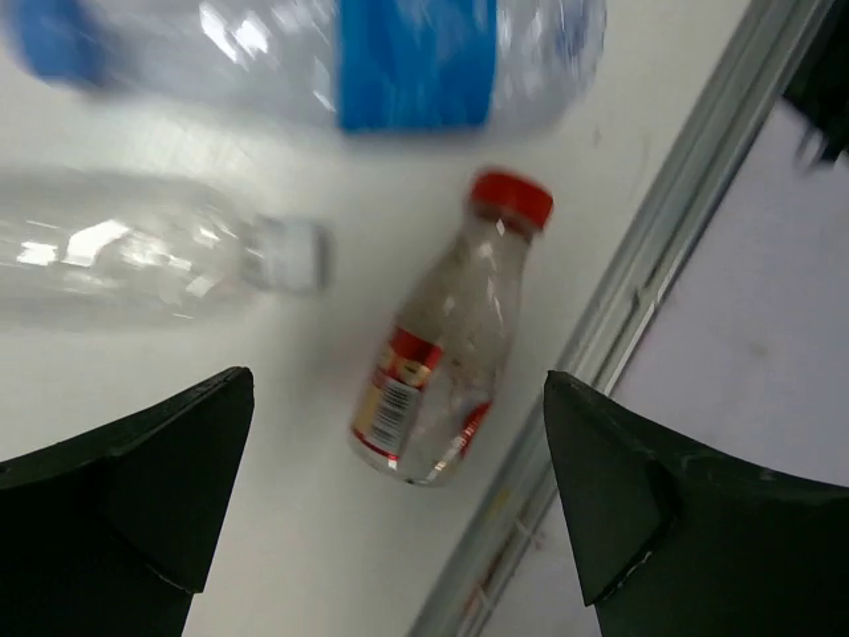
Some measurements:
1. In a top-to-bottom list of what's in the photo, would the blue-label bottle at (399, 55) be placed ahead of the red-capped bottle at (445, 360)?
yes
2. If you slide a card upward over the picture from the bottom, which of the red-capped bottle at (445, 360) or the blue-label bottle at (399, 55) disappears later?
the blue-label bottle
